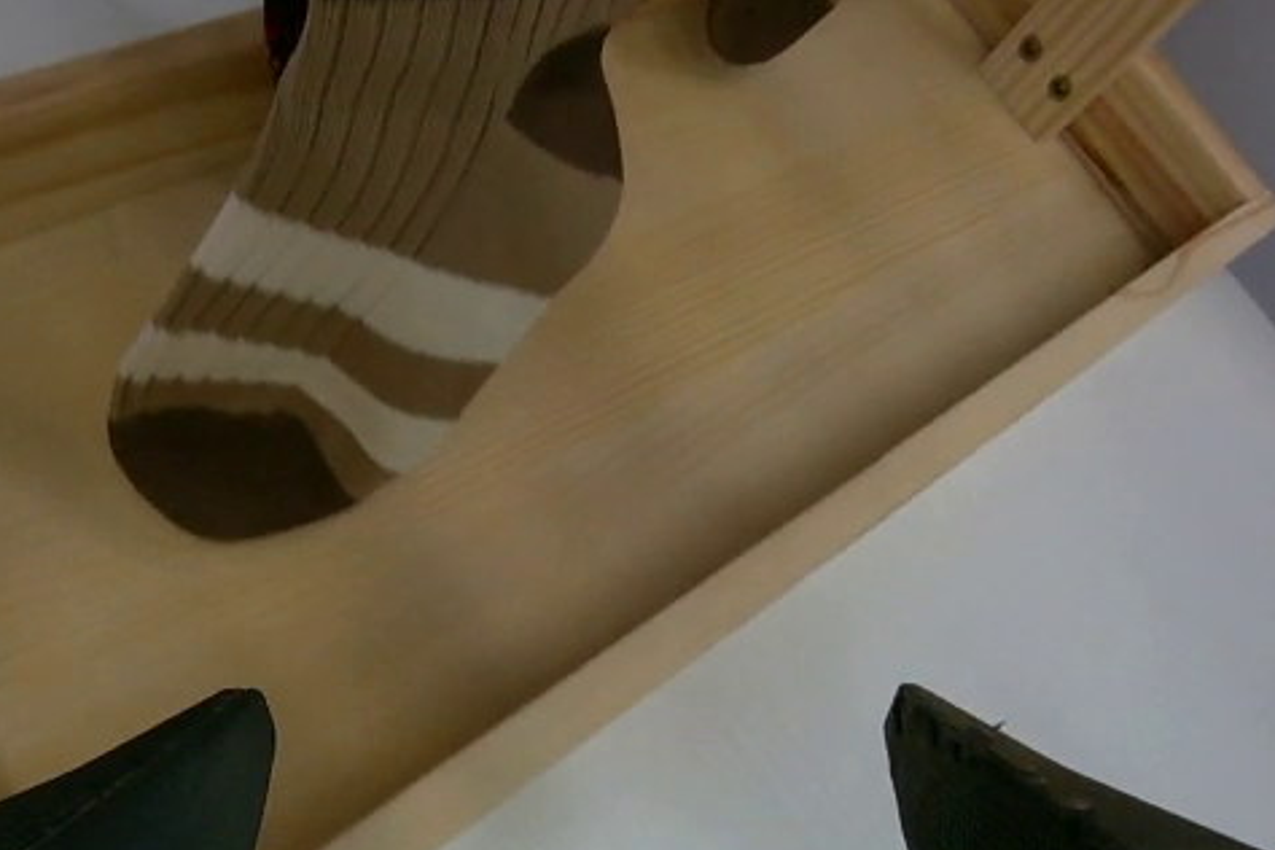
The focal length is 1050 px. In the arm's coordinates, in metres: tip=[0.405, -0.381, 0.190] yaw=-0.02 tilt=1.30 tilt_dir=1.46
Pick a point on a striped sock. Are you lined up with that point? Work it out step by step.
Striped sock: at (429, 181)
Spot straight below the gripper: (421, 848)
Gap right in the image ≈ -0.024 m
Gap up in the image ≈ 0.103 m
Image right, in the arm's axes = (cos(yaw), sin(yaw)) = (cos(-0.02), sin(-0.02)) = (1.000, -0.020)
Image up, in the arm's axes = (-sin(yaw), cos(yaw)) = (0.020, 1.000)
Move = gap right × image right + gap up × image up = -0.024 × (1.000, -0.020) + 0.103 × (0.020, 1.000) = (-0.022, 0.103) m
Goal = tip + move = (0.405, -0.381) + (-0.022, 0.103) = (0.383, -0.278) m
Length of the move = √((-0.022)² + 0.103²) = 0.105 m
Lined up (within 0.02 m)? 0.105 ≥ 0.02, so no
